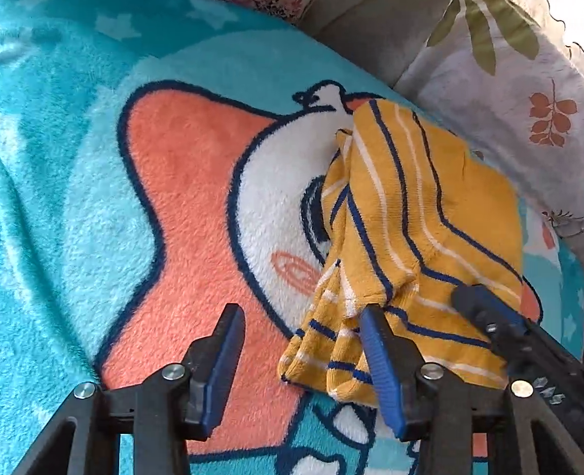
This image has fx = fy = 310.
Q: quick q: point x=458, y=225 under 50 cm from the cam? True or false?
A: True.
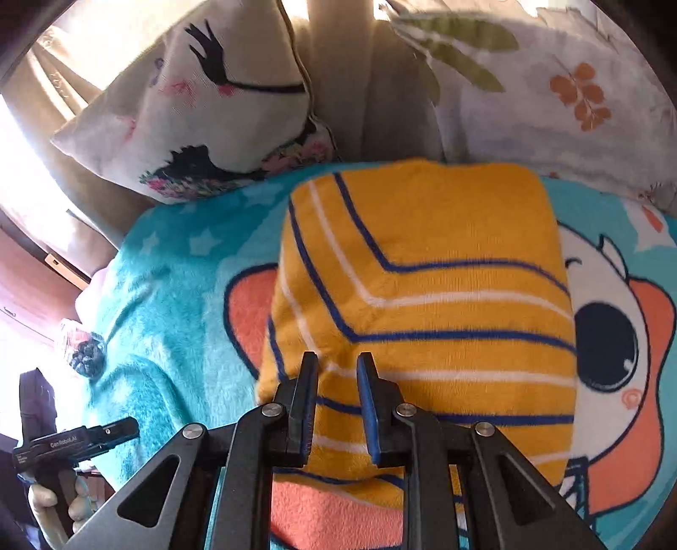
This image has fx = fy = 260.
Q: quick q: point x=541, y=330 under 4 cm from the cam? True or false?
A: False.
